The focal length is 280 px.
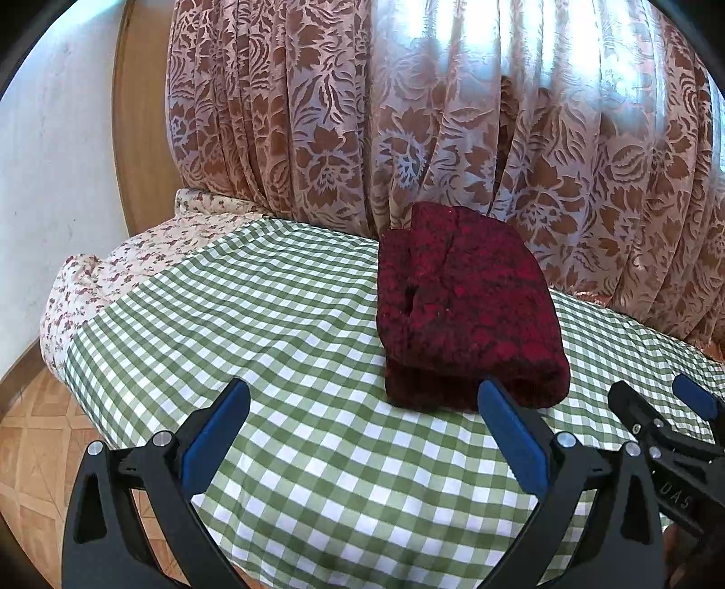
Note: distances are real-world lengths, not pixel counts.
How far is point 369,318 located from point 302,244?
0.266m

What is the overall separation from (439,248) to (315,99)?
400mm

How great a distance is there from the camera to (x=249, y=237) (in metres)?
0.575

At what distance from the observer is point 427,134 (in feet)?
1.375

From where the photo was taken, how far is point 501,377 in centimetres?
21.2

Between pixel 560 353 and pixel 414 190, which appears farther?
pixel 414 190

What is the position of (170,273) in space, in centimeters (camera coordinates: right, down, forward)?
(-38.0, -5.8, 45.6)

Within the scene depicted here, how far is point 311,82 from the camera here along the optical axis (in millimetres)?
405

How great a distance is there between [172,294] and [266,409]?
314mm

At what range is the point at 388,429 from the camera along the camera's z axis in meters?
0.247

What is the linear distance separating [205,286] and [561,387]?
0.540 metres

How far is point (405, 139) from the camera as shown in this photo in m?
0.427

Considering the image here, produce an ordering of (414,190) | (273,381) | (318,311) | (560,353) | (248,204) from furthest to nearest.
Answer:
(248,204)
(414,190)
(318,311)
(273,381)
(560,353)

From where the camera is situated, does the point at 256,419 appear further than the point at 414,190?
No

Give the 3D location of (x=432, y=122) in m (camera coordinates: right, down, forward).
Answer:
(0.123, -0.318, 0.404)

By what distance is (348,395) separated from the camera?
278mm

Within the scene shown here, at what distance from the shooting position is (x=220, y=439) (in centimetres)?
7.9

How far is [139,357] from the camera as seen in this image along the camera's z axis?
28.2 cm

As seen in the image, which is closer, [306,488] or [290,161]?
[306,488]

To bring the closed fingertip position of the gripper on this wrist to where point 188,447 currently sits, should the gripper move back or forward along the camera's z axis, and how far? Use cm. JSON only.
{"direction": "back", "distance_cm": 6.8}

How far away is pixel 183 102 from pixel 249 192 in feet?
1.172

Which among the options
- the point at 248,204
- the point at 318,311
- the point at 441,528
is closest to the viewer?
the point at 441,528

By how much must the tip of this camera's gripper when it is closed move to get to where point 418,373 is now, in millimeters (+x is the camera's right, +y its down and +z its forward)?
(53, 30, 118)

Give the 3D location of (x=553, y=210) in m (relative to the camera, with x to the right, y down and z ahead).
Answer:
(0.368, -0.179, 0.423)

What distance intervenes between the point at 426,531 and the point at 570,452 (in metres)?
0.176

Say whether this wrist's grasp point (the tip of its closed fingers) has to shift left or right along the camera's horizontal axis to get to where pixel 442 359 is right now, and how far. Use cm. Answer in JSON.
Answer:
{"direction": "right", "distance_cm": 6.1}

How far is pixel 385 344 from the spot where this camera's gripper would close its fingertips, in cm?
9.6
